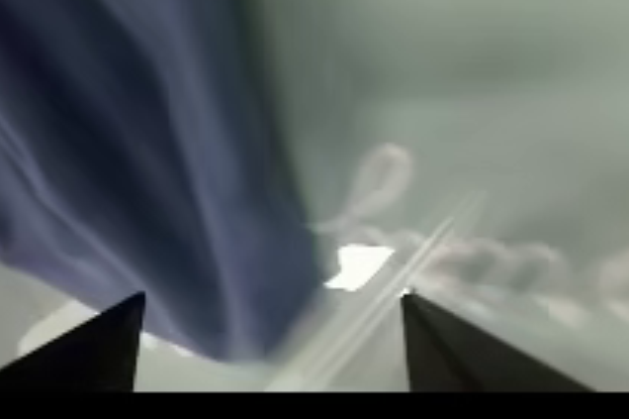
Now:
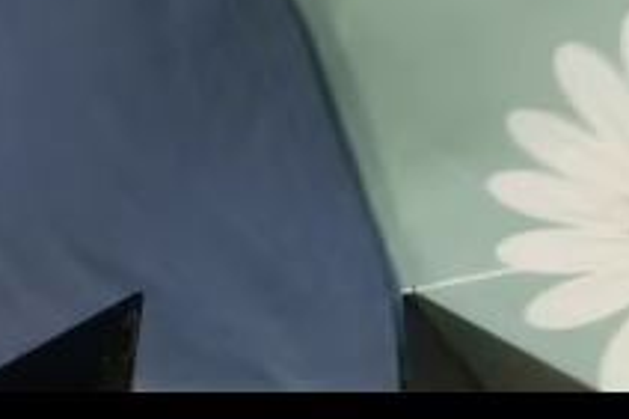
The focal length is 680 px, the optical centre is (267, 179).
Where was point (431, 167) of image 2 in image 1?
out of view
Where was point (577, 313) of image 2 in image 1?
out of view
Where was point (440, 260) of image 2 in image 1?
out of view
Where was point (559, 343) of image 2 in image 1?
out of view
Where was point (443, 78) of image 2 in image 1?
out of view
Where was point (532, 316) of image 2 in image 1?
out of view
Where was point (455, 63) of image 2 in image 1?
out of view
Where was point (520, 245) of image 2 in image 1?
out of view
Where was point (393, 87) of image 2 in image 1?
out of view
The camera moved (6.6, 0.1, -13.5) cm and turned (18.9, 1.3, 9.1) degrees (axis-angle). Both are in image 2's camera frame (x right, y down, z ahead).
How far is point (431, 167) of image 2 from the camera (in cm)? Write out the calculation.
In image 1: out of view, so can't triangulate
Estimated depth ≈ 22.0 cm
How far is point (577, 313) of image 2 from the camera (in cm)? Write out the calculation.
In image 1: out of view, so can't triangulate
Estimated depth ≈ 20.8 cm
